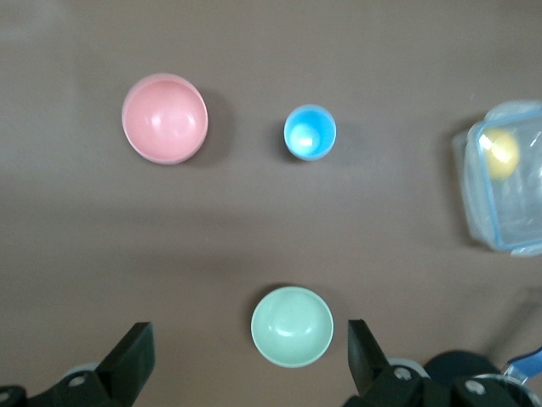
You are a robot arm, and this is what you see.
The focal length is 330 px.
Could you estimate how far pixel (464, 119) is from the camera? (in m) approximately 0.554m
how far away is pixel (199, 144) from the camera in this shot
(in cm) approximately 53.1cm
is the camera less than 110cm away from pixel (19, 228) yes
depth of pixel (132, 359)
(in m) approximately 0.126m
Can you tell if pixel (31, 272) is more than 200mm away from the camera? yes
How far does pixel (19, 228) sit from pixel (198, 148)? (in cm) approximately 35.6cm
